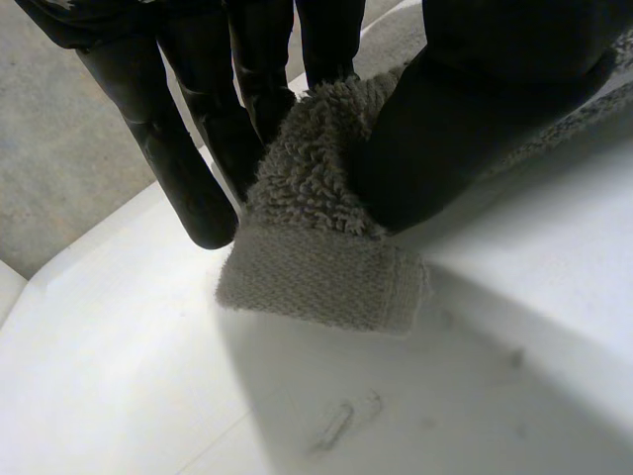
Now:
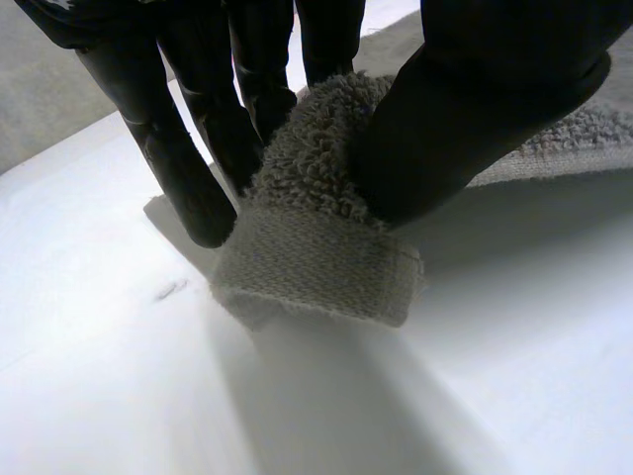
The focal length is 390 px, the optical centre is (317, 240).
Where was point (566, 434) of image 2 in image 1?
out of view
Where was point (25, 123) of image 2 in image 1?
[69, 199]
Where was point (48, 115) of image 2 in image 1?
[95, 186]
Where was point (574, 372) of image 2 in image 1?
out of view
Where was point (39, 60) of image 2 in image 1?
[82, 126]
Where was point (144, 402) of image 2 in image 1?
out of view
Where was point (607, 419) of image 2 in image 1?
out of view
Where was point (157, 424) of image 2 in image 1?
out of view
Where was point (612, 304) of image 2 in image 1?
out of view
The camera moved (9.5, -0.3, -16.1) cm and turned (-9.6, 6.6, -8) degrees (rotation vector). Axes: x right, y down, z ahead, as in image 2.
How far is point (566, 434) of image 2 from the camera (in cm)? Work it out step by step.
In image 1: out of view, so can't triangulate
Depth ≈ 16.1 cm
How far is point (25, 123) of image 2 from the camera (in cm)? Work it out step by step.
In image 1: (69, 199)
Lens distortion: small
Without the rotation = (69, 199) rotated by (9.6, -6.6, 8) degrees = (2, 82)
Parallax in y = 82 − 123 = -41 px
Pixels from centre = 82 − 240 = -158 px
Depth = (focal length × move down − pixels from centre × move ahead) ÷ parallax = (390 × (-0.3) − (-158) × (-16.1)) ÷ (-41) = (-117 − 2543.8) ÷ (-41) = -2660.8 ÷ (-41) = 64.9 cm
